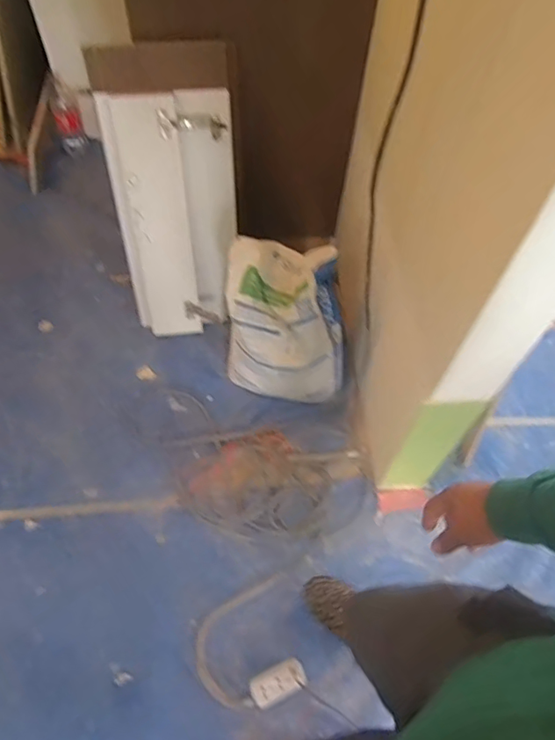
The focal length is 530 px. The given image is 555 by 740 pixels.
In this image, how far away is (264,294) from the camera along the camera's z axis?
133.8 centimetres

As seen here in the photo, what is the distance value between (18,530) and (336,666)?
0.827 m

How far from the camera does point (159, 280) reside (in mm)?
1544

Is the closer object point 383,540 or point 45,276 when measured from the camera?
point 383,540

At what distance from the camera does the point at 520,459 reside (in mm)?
1463

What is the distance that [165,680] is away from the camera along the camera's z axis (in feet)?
3.884

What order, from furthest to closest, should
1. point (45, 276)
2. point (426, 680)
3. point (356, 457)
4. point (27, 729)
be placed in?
point (45, 276) > point (356, 457) > point (27, 729) > point (426, 680)

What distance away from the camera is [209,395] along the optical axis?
1.554 m

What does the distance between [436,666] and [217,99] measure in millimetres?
1234

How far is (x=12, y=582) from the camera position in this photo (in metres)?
1.244

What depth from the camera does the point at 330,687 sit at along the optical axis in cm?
117.4

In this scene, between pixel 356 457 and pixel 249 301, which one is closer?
pixel 249 301

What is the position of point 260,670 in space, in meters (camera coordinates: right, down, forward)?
(-0.039, 0.675, 1.194)

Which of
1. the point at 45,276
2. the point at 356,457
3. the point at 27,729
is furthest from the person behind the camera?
the point at 45,276

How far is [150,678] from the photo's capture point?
1184 mm

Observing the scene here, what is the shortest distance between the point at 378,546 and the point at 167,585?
1.753ft

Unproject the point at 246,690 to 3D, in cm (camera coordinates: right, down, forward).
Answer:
(-6.9, 71.2, 117.9)

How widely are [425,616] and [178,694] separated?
80.5cm

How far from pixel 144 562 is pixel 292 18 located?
4.437 ft

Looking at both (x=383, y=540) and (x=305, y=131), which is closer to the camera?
(x=383, y=540)

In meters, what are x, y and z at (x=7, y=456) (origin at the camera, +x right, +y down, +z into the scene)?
(-0.729, 0.233, 1.431)

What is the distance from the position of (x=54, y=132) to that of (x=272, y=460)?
1508 mm

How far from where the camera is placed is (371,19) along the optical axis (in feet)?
4.071
